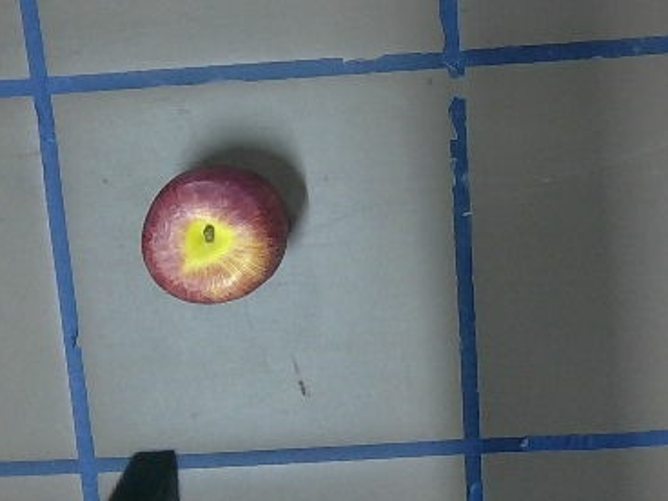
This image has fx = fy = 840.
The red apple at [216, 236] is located 29.4cm from the end effector's fingertips.
